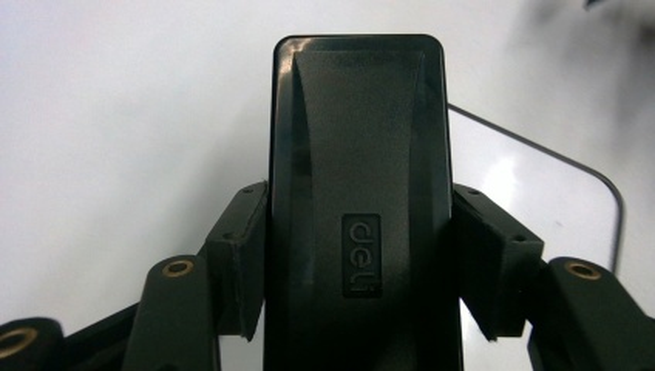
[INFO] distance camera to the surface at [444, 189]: 8.0 cm
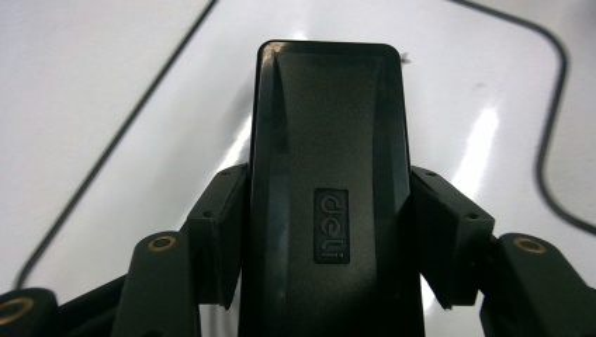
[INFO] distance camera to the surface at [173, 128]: 12.9 cm
